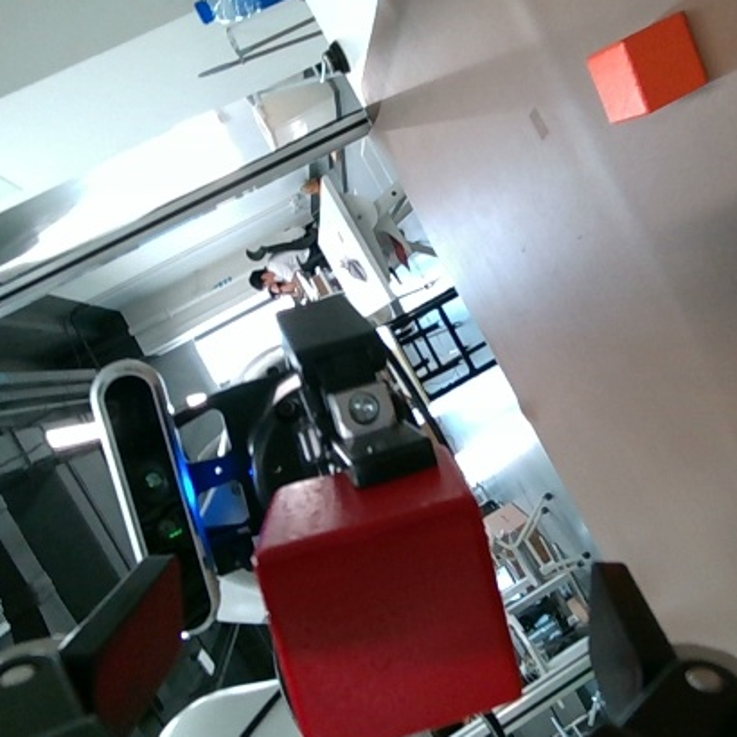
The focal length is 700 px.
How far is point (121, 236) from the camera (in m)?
1.263
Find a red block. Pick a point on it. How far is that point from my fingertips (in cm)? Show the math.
Where the fingertips would meet: at (391, 577), depth ≈ 16.4 cm
Red block: at (651, 69), depth ≈ 43.5 cm
Ahead = object depth − fingertip depth = 43.5 − 16.4 = 27.1 cm
Right of the fingertips ≈ 14.5 cm
Down from the fingertips ≈ -22.0 cm
Total distance = √(ahead² + right² + down²) = √(27.1² + 14.5² + (-22.0)²) = 37.8 cm
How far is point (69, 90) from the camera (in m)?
2.525
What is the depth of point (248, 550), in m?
0.306
